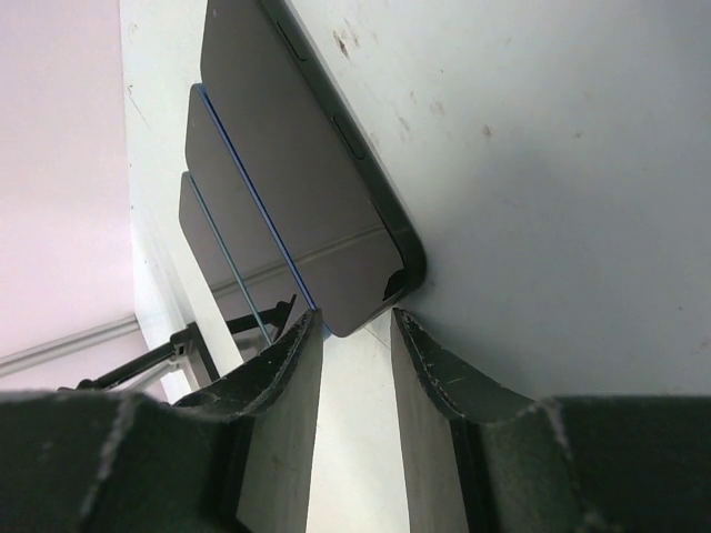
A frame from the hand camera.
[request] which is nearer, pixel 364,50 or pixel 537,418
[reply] Pixel 537,418.
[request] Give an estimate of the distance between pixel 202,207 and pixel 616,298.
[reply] Approx. 231 millimetres.
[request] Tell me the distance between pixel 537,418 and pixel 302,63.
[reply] Approx. 133 millimetres.
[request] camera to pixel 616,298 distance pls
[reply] Approx. 85 millimetres.
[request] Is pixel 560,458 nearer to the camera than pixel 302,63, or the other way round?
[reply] Pixel 560,458.
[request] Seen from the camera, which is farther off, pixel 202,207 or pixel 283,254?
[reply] Pixel 202,207.
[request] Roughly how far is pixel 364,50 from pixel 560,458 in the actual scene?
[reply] Approx. 117 millimetres.
